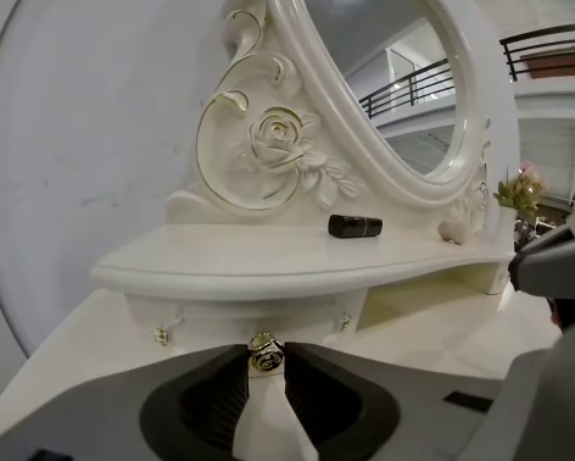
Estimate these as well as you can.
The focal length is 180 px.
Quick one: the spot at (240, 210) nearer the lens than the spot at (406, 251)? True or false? false
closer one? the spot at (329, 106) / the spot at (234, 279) the spot at (234, 279)
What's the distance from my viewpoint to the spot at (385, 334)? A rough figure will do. around 17 centimetres
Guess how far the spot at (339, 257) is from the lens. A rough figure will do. around 12 centimetres
